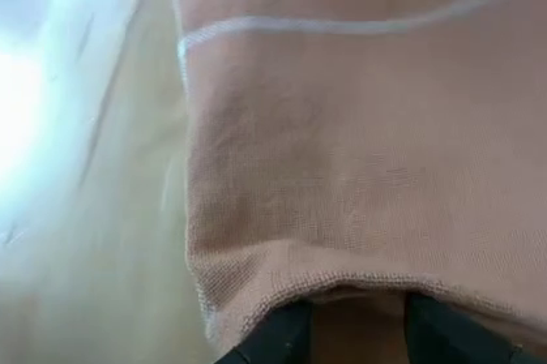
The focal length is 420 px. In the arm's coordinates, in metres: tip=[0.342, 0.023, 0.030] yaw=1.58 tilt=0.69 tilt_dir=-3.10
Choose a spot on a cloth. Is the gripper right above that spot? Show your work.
Cloth: pixel (458, 150)
Where the gripper would land: (361, 328)
Error right in the image: about 0.038 m
Error up in the image: about 0.064 m
Image right, in the arm's axes = (cos(yaw), sin(yaw)) = (cos(1.58), sin(1.58)) = (-0.009, 1.000)
Image up, in the arm's axes = (-sin(yaw), cos(yaw)) = (-1.000, -0.009)
Move = error right * image right + error up * image up = 0.038 * (-0.009, 1.000) + 0.064 * (-1.000, -0.009) = (-0.064, 0.037) m
New position = tip + move = (0.342, 0.023) + (-0.064, 0.037) = (0.278, 0.060) m
Length of the move = sqrt((-0.064)^2 + 0.037^2) = 0.074 m
Lined up (within 0.02 m)? 0.074 >= 0.02, so no
